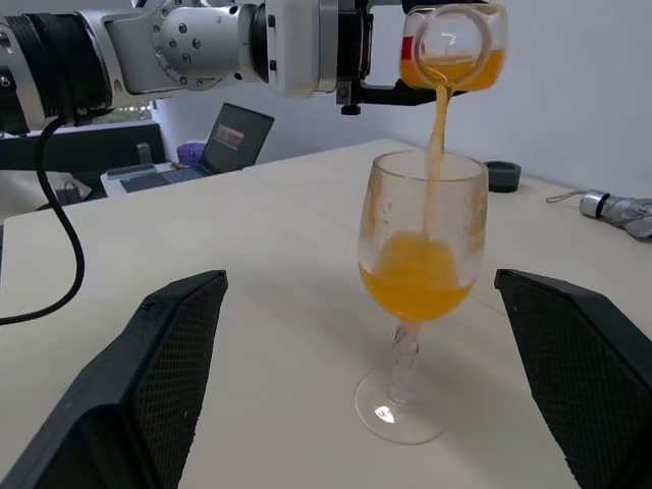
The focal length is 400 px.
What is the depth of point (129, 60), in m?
0.248
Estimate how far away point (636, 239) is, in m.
0.482
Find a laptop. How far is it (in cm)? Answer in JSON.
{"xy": [240, 131], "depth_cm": 97.0}
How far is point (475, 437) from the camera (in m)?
0.254
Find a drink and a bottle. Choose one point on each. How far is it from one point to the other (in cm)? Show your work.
Drink: pixel (413, 280), depth ≈ 20.6 cm
Bottle: pixel (438, 30), depth ≈ 19.2 cm
Difference across the image ≈ 12.2 cm
Depth difference = 20.6 − 19.2 = 1.4 cm
Distance = √(difference across the image² + depth difference²) = √(12.2² + 1.4²) = 12.3 cm
